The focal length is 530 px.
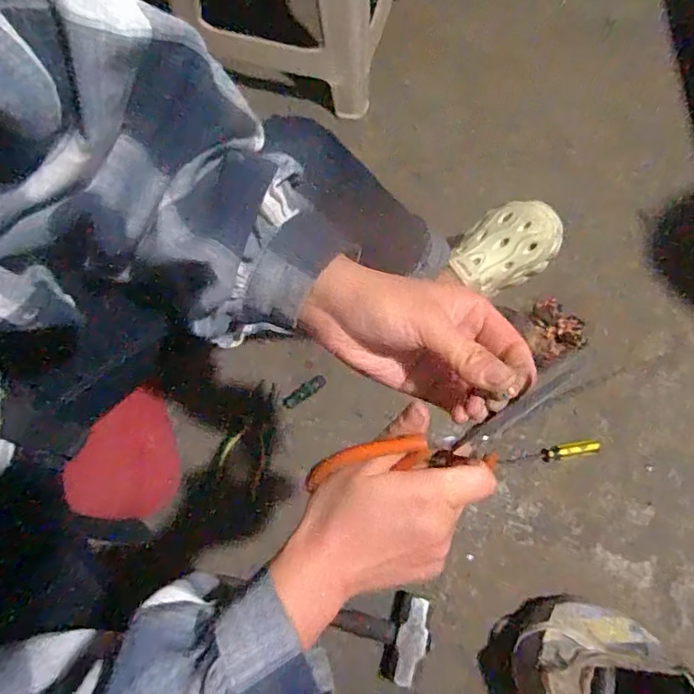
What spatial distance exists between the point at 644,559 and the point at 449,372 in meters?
0.602

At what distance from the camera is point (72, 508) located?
52.1 centimetres

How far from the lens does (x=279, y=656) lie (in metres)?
0.286

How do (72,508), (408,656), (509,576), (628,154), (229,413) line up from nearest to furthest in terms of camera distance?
1. (72,508)
2. (408,656)
3. (509,576)
4. (229,413)
5. (628,154)

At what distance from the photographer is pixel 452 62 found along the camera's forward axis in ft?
3.392

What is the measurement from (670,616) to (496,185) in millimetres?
717

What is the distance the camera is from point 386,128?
96.9 cm

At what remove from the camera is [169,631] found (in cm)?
29.2

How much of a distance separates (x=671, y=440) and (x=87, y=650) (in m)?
0.791

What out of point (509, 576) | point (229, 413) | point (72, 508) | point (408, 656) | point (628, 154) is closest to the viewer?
point (72, 508)

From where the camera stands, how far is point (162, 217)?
0.322m

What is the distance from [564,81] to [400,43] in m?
0.328

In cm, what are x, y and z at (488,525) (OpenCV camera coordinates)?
(20.3, 25.6, 75.4)

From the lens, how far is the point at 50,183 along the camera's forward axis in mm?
324

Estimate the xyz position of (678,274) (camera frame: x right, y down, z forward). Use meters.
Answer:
(0.544, -0.118, 0.863)

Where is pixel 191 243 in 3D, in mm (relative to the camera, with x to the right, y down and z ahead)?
(-94, -62, 318)

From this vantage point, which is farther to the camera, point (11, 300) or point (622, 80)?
point (622, 80)

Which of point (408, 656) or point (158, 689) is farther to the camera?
point (408, 656)

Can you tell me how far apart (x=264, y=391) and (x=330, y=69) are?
0.566 metres

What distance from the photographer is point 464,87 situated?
1014mm

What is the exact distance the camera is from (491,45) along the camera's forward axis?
3.468 feet

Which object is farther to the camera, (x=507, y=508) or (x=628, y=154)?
(x=628, y=154)

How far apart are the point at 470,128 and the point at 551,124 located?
15.5 centimetres
